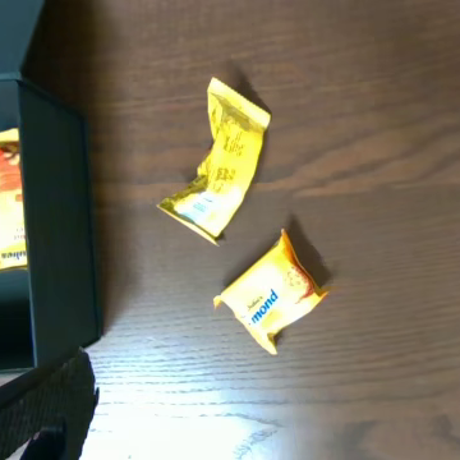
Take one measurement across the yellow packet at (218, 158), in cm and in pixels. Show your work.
Real size ≈ 10.6 cm
Edge pixels: (190, 228), (244, 98)
Size in pixels = √((244 − 190)² + (228 − 98)²) = 141 px
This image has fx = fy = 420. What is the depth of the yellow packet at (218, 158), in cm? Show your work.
Distance = focal length × real size / size in pixels = 420 × 10.6 / 141 = 31.6 cm
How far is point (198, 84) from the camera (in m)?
0.330
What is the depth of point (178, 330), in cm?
32.7
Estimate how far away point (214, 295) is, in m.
0.328
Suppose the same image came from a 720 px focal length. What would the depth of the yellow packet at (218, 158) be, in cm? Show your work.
Distance = focal length × real size / size in pixels = 720 × 10.6 / 141 = 54.1 cm
